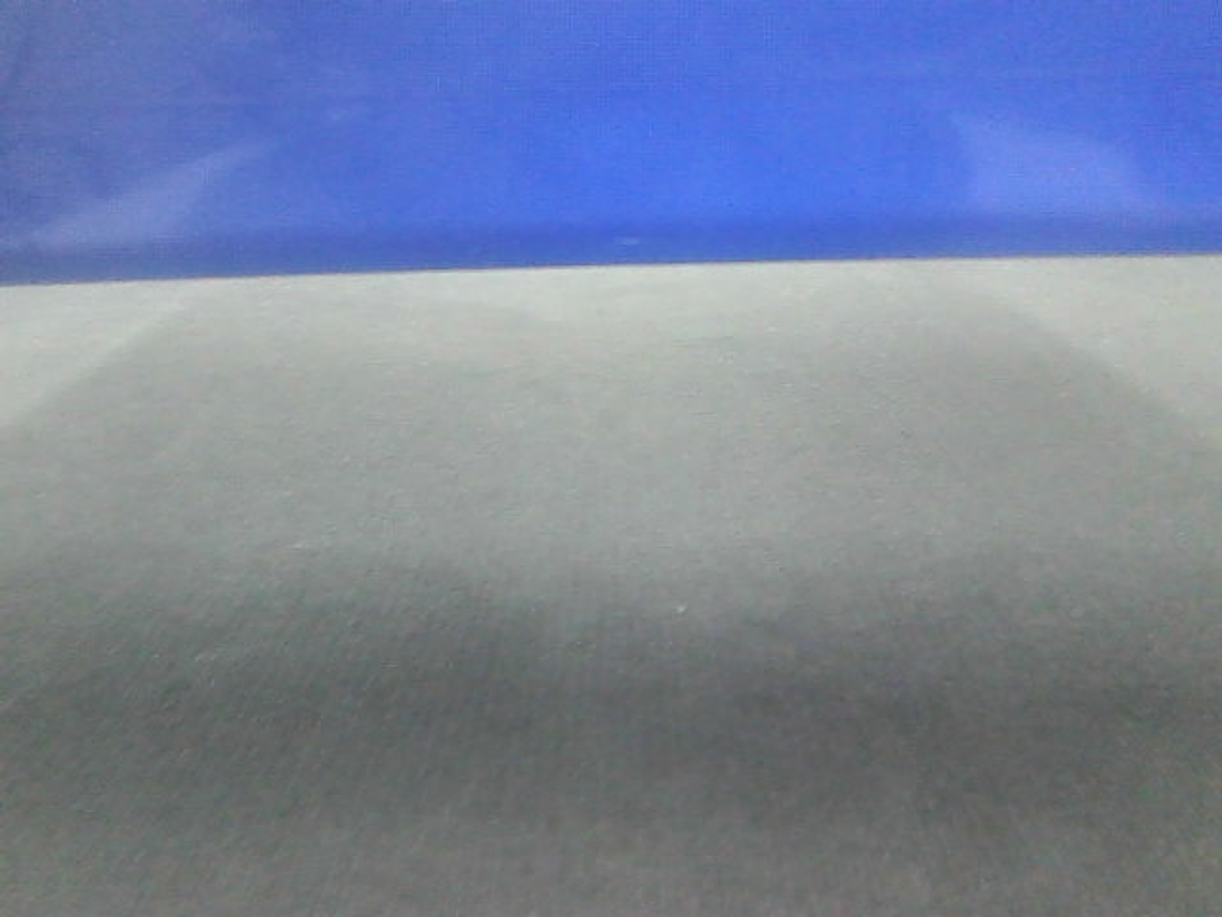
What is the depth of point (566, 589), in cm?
34.3
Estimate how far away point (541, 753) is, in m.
0.263
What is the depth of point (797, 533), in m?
0.372
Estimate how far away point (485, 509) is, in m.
0.404
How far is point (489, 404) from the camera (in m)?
0.517
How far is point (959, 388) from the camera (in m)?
0.515
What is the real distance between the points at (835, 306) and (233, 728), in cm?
51.2
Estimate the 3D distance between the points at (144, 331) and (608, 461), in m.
0.390
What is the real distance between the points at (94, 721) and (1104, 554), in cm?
34.8
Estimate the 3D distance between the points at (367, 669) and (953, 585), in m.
0.206
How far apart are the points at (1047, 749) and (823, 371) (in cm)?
31.8
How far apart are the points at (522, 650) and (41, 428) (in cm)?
32.9
